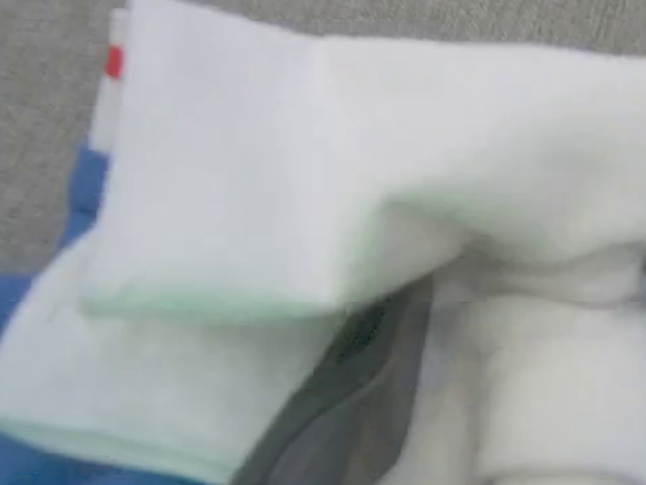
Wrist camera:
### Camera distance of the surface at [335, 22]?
0.126 metres

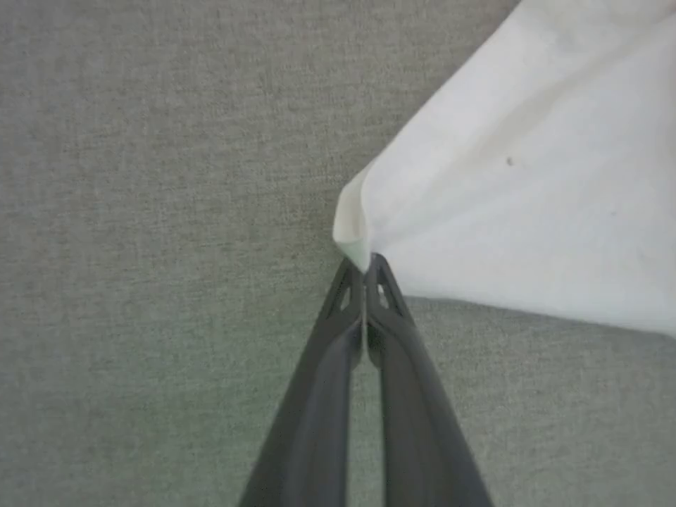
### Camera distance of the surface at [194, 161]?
0.108 metres

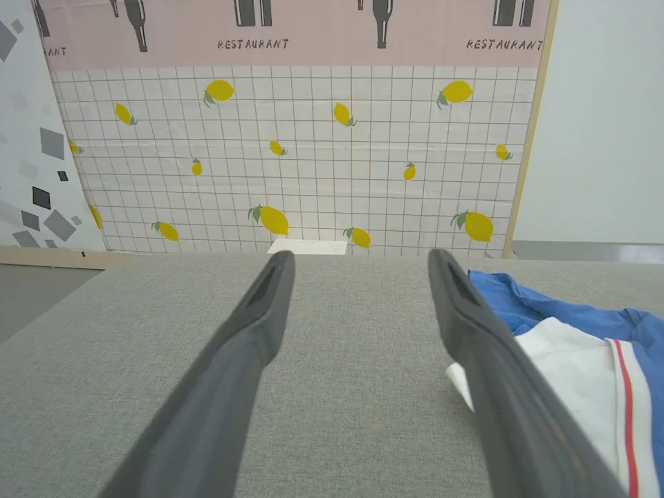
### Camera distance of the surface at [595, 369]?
0.231 metres

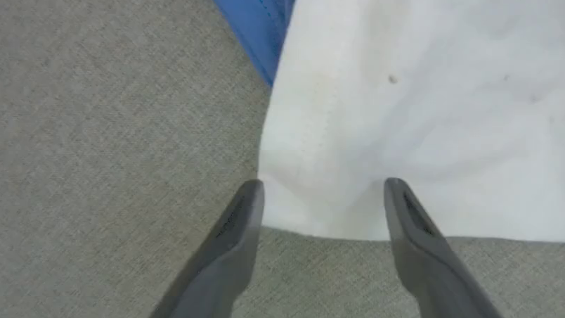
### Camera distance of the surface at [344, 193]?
0.116 metres

